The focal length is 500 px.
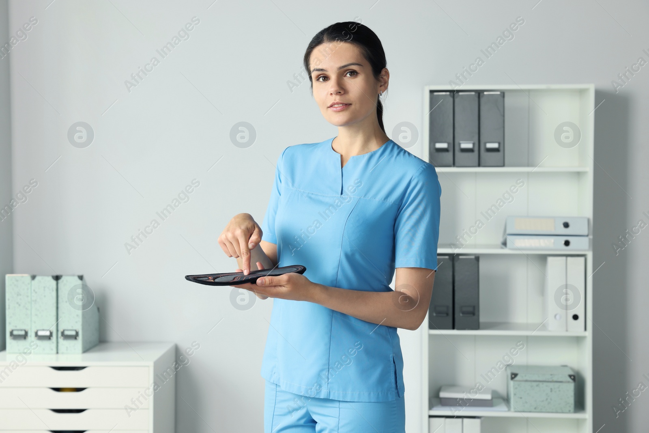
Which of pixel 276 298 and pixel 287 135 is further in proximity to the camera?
pixel 287 135

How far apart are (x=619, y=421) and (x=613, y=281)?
66cm

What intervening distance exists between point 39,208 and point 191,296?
2.81 ft

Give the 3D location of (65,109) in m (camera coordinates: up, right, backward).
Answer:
(0.52, -1.26, -2.44)

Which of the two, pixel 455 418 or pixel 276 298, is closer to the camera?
pixel 276 298

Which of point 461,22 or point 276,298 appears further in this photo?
point 461,22

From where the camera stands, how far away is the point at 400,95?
94.7 inches

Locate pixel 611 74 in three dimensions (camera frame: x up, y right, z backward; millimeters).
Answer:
(675, 1366, -2377)

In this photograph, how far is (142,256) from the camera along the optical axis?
244 centimetres

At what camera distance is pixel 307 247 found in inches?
41.0

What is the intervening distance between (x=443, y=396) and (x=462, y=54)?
1.59 metres

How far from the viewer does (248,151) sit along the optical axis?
2436 mm

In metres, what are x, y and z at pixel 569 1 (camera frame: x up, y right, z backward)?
(1.02, 1.16, -2.38)

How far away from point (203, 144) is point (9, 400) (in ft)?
4.53

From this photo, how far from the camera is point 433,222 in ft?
3.30

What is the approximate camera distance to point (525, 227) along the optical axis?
2.20 metres

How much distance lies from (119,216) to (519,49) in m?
2.09

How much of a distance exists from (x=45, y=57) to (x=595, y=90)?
8.70ft

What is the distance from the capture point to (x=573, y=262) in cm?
220

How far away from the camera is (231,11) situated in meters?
2.42

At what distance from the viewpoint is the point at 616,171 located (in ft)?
7.82
